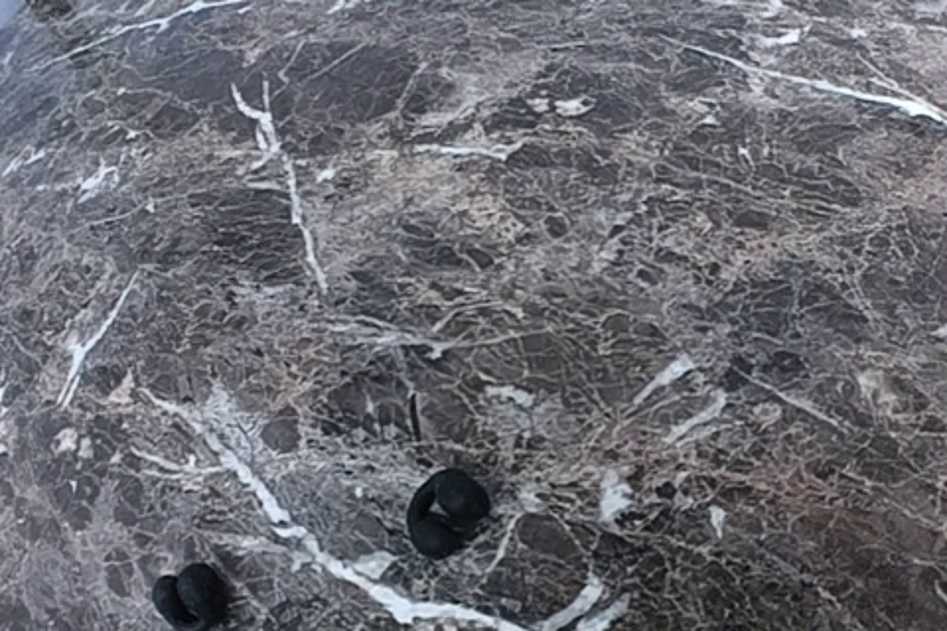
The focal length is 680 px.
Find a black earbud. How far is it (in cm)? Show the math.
Location: (450, 503)
Edges: (414, 543), (475, 481)
Apparent size = sqrt((475 - 414)**2 + (543 - 481)**2) = 87 px
Actual size ~ 2.6 cm
Distance = focal length * actual size / apparent size = 680 * 2.6 / 87 = 20.3 cm
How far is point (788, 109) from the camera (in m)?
0.254
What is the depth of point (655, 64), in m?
0.277
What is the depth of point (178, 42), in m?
0.365
